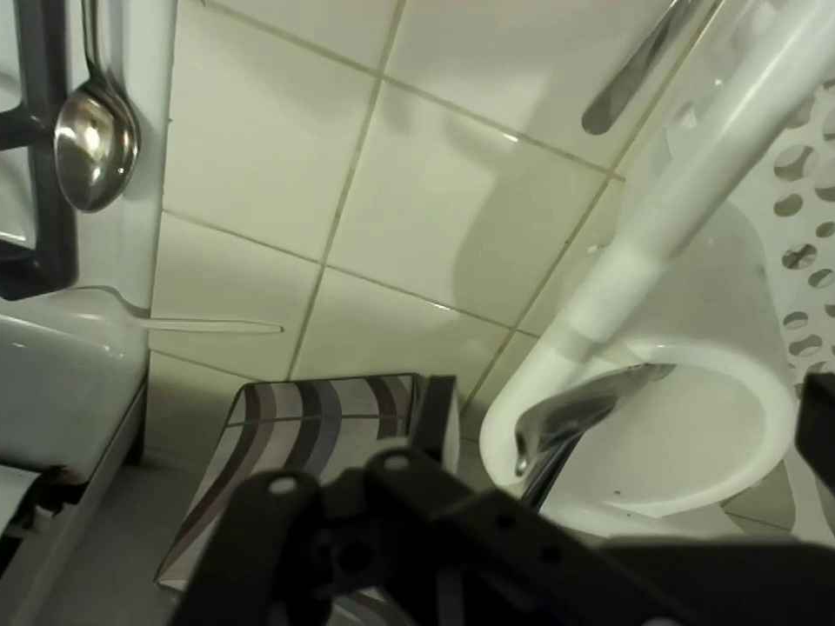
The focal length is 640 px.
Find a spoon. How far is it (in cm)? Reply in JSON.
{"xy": [96, 140], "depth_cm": 28.5}
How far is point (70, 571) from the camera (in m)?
0.41
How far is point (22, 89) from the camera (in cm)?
28.4
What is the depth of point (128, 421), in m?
0.41
